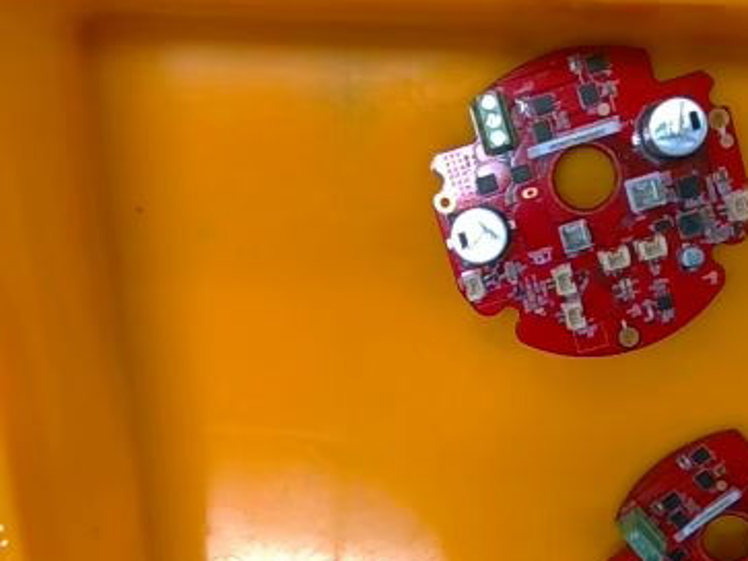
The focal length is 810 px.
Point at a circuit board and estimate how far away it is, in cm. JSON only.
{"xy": [678, 172], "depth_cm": 23.7}
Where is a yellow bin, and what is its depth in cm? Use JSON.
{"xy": [242, 386], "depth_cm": 27.5}
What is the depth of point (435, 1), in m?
0.190
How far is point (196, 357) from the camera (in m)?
0.272
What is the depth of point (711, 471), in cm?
27.7
